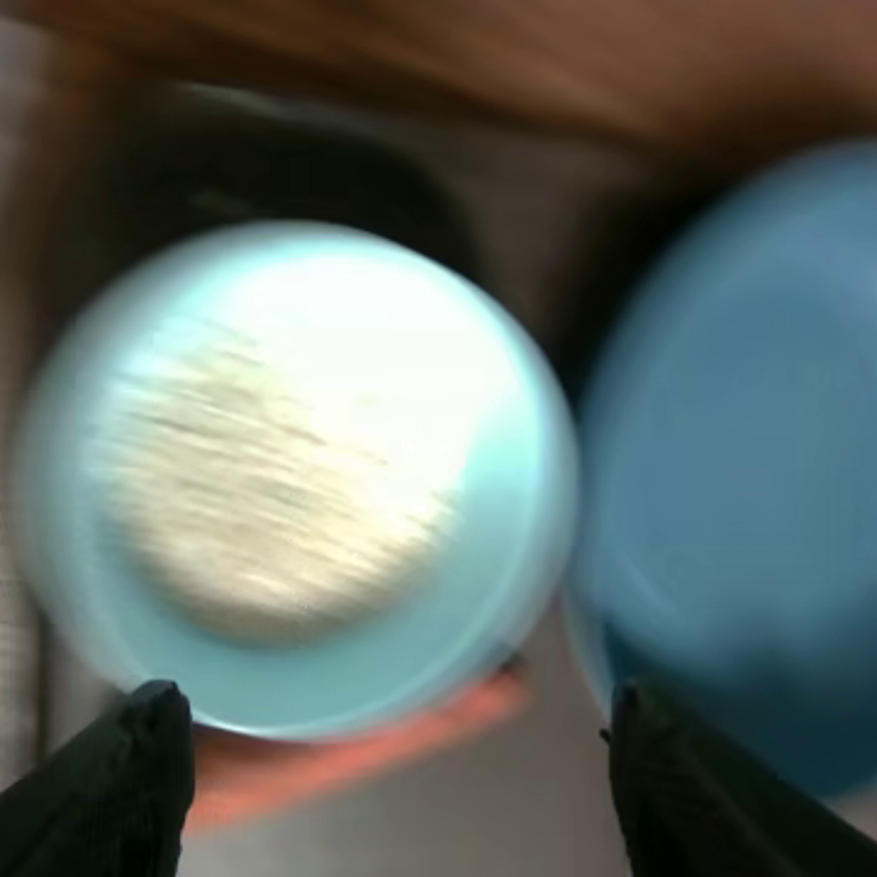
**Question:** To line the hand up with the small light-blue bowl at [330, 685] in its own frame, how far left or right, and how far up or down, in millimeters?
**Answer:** The alignment correction needed for the small light-blue bowl at [330, 685] in the tool frame is 16 mm to the left and 77 mm down.

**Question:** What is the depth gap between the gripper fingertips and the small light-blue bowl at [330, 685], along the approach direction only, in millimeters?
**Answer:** In the gripper's forward direction, the gap from the tips to the small light-blue bowl at [330, 685] measures 87 mm.

